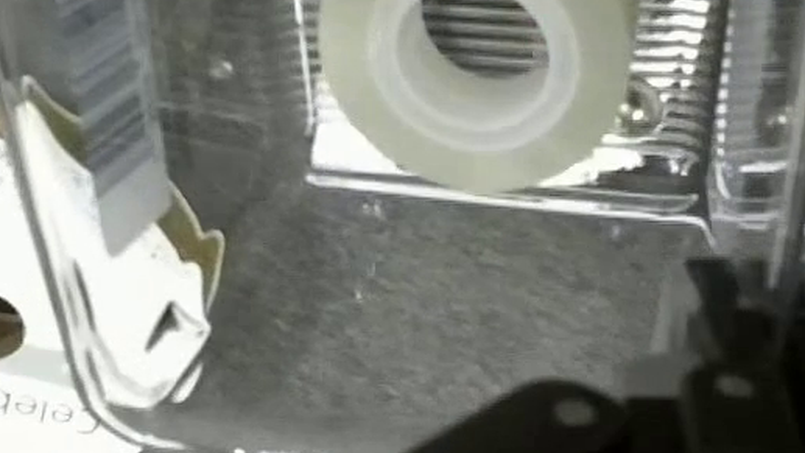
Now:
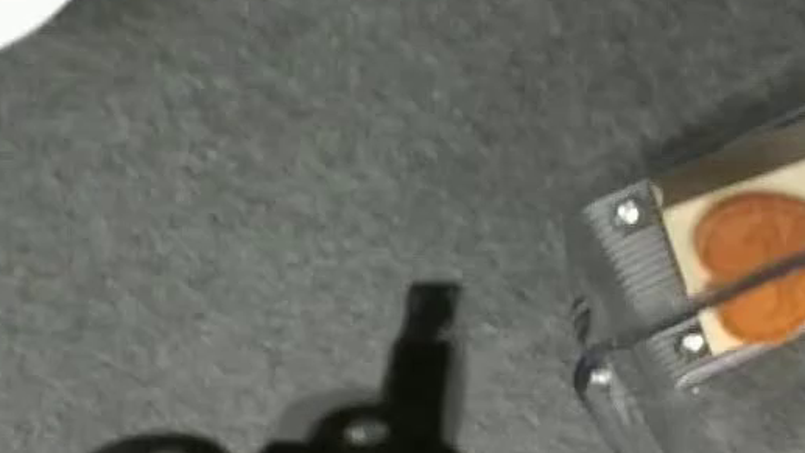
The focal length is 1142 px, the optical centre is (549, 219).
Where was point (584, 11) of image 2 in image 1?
hidden
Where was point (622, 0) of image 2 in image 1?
hidden
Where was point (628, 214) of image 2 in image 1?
out of view
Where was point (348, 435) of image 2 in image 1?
on the gripper
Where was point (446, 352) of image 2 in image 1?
on the gripper
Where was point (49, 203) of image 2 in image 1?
out of view
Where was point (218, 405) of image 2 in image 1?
out of view
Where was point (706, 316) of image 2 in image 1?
out of view
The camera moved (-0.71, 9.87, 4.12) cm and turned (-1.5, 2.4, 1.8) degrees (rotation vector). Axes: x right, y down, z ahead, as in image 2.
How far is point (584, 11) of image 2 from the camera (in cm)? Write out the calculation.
Same point in image 1: hidden, so can't triangulate
Estimated depth ~ 28.5 cm
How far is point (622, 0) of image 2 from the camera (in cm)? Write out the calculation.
Same point in image 1: hidden, so can't triangulate
Estimated depth ~ 28.6 cm
